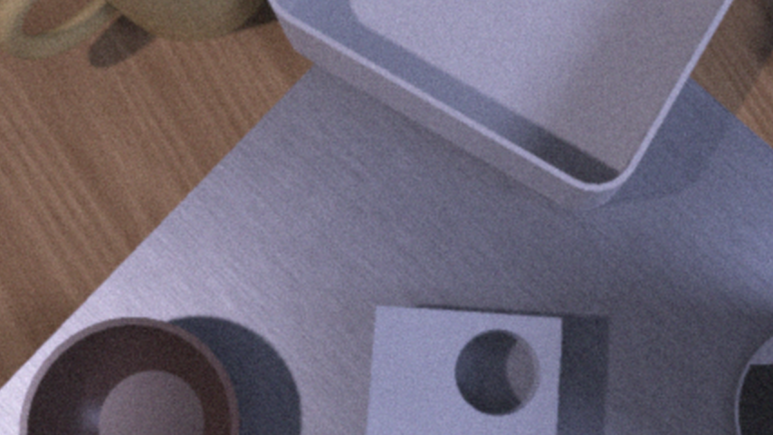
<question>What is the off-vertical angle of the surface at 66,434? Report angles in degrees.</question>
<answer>36</answer>
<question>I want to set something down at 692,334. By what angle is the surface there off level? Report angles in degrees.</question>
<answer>0</answer>
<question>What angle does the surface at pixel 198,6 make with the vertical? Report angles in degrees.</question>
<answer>4</answer>
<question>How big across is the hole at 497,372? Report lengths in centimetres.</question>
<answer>3.2</answer>
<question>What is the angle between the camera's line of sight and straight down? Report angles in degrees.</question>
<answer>10</answer>
